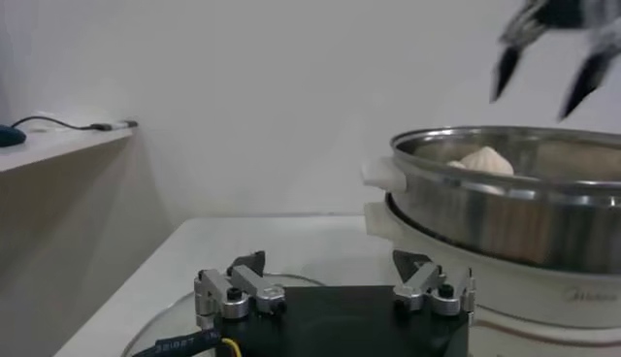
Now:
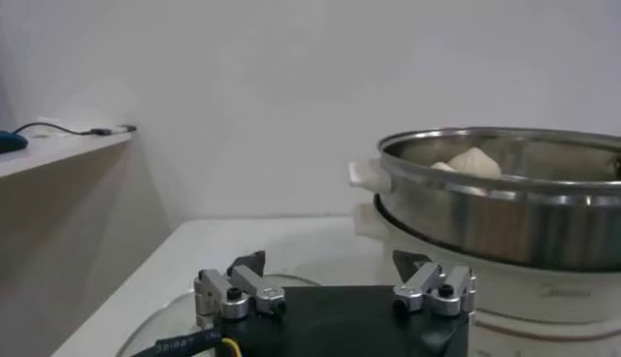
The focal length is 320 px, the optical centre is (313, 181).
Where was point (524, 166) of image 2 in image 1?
[538, 166]
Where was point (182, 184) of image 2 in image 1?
[184, 181]
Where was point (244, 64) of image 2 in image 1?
[248, 59]
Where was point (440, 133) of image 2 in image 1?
[452, 131]
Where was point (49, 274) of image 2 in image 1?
[47, 271]
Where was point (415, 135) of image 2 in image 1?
[428, 133]
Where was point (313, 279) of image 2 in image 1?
[319, 279]
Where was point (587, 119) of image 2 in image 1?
[595, 118]
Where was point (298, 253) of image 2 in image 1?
[302, 252]
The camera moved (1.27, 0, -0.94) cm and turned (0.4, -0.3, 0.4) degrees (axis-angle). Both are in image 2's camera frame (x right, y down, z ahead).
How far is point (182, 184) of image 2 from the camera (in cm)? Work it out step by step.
Same point in image 1: (184, 181)
Lens distortion: small
With the camera's turn undone = (184, 181) rotated by (-0.4, 0.3, -0.4) degrees = (186, 184)
Shift in x = 186 − 182 = 4 px, too small to triangulate
Estimated depth ≈ 72.4 cm
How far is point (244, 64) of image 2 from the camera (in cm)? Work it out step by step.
Same point in image 1: (248, 59)
Lens distortion: small
With the camera's turn undone = (248, 59) rotated by (-0.4, 0.3, -0.4) degrees = (249, 62)
Shift in x = 249 − 244 = 5 px, too small to triangulate
Estimated depth ≈ 64.4 cm
